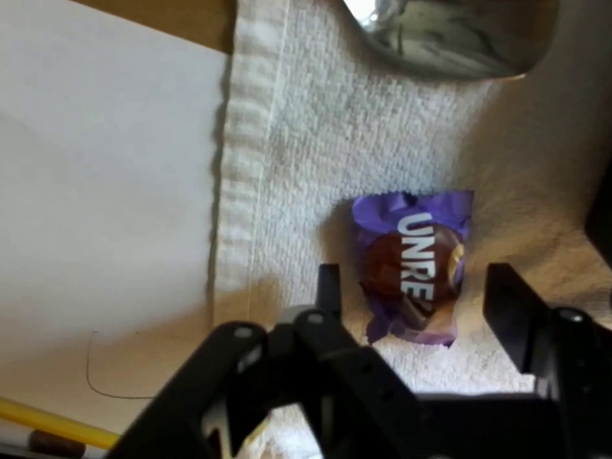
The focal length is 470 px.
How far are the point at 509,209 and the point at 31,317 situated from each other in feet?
0.636

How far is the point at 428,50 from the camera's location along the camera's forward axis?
0.144 meters

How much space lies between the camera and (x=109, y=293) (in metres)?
0.190

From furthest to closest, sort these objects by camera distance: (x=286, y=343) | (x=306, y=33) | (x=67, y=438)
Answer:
1. (x=67, y=438)
2. (x=306, y=33)
3. (x=286, y=343)

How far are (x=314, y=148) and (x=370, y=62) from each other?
34 millimetres

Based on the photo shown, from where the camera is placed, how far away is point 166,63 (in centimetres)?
15.7

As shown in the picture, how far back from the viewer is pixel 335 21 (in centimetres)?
15.0

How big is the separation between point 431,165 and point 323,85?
0.159 ft

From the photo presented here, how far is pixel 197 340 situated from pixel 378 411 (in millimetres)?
131

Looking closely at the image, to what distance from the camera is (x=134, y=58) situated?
15.6 centimetres

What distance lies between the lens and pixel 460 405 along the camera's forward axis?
0.302 ft

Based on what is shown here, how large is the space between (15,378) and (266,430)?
110 mm

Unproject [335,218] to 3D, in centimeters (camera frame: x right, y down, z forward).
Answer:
(1.1, -0.4, 17.6)

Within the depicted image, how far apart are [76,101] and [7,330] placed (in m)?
0.102

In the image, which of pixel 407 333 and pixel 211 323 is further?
pixel 211 323

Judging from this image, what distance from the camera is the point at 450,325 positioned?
0.162m

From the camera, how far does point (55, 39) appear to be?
154mm

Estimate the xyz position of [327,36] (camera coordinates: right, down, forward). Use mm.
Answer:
(7, -62, 151)

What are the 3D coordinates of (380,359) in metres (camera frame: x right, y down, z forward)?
(0.016, 0.028, 0.098)

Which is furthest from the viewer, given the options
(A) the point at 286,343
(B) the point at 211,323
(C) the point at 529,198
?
(B) the point at 211,323

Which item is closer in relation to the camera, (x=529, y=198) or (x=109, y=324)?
(x=529, y=198)

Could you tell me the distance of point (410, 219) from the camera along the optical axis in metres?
0.154

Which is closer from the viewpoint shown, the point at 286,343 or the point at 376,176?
the point at 286,343
